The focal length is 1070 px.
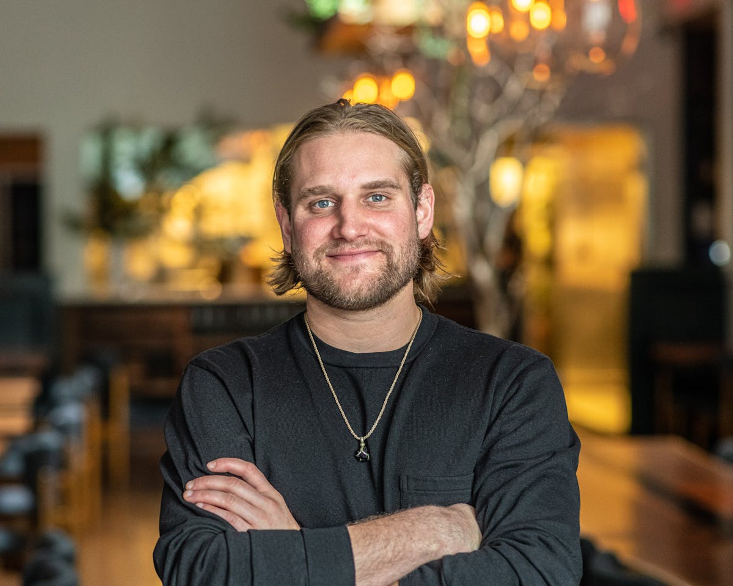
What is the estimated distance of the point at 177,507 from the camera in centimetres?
164

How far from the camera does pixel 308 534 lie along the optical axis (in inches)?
59.5

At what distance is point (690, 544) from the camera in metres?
2.96

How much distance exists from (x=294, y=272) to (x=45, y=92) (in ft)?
31.1

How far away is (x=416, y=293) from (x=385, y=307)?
0.28 meters

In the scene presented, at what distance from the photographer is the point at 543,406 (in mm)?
1697

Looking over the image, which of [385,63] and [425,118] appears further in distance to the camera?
[385,63]

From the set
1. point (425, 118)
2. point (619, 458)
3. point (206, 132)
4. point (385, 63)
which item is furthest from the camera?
point (206, 132)

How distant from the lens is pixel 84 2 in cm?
1080

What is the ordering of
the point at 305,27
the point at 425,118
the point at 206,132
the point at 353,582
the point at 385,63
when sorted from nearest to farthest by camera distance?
the point at 353,582 → the point at 425,118 → the point at 385,63 → the point at 305,27 → the point at 206,132

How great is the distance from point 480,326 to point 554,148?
22.7 feet

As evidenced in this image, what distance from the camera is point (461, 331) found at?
1830 millimetres

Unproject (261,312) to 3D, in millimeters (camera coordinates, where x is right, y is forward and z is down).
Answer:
(-931, 9484, 176)

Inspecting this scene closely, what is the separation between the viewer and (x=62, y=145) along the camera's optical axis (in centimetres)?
1070

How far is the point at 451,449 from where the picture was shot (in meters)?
1.67

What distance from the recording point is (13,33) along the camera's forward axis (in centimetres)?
1073

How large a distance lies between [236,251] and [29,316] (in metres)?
2.14

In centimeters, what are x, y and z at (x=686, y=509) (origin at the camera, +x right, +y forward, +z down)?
(101, 338, 69)

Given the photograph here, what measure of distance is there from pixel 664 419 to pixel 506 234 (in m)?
3.09

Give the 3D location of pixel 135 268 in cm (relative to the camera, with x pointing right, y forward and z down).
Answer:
(-233, 1077, -24)

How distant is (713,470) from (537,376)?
2.58 metres

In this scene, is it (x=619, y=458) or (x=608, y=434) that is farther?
(x=608, y=434)

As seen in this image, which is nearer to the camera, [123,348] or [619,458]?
[619,458]
